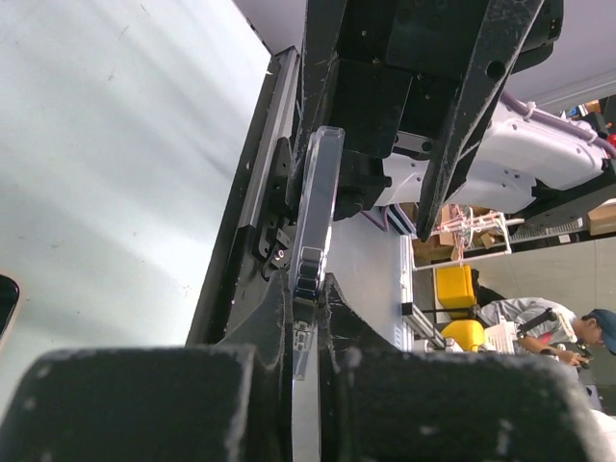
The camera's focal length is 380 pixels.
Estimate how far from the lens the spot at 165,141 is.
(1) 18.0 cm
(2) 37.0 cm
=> (2) 37.0 cm
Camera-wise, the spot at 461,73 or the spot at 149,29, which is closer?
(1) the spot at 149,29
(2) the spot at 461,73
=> (2) the spot at 461,73
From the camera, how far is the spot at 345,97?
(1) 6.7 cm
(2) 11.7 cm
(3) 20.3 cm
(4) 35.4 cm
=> (3) 20.3 cm
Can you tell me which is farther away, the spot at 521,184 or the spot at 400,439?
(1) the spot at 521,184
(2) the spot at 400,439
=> (1) the spot at 521,184
